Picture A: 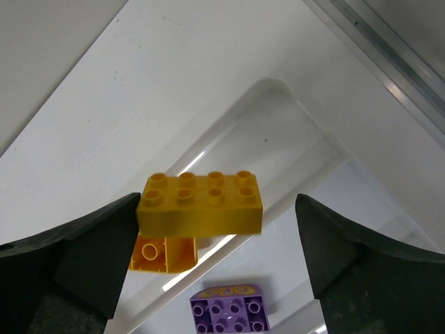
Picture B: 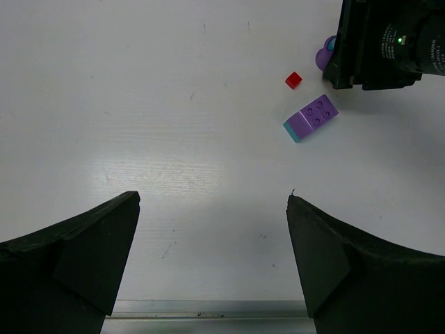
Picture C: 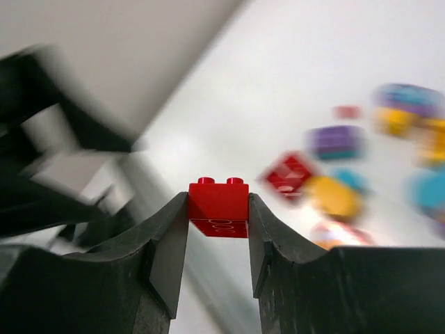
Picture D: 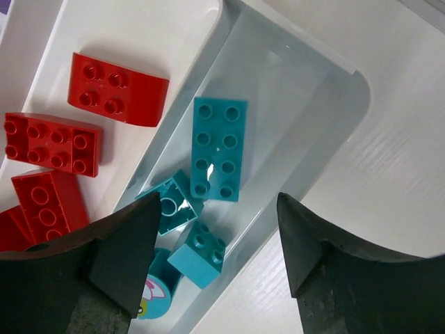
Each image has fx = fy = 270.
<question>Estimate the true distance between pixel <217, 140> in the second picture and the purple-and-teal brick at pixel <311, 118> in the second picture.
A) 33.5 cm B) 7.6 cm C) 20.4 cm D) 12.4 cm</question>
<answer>D) 12.4 cm</answer>
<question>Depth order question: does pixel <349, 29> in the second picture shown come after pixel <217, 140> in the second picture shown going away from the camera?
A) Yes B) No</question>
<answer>B) No</answer>
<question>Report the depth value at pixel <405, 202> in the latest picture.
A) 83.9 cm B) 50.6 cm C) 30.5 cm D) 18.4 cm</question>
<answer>D) 18.4 cm</answer>
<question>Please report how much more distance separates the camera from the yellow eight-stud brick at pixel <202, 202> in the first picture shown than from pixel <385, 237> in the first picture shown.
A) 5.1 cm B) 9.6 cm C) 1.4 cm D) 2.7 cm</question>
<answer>A) 5.1 cm</answer>
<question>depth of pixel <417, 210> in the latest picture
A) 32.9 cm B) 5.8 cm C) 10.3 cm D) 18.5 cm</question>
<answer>D) 18.5 cm</answer>
